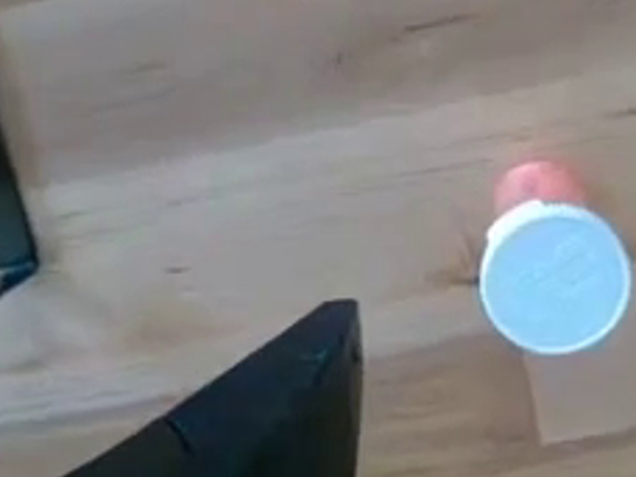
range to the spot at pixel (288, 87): 8.7 inches
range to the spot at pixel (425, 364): 9.2 inches
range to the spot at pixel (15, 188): 9.4 inches
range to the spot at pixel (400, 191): 8.7 inches
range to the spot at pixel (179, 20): 8.7 inches
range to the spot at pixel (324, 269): 9.1 inches
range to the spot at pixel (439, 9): 8.2 inches
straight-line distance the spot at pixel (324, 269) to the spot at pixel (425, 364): 1.4 inches
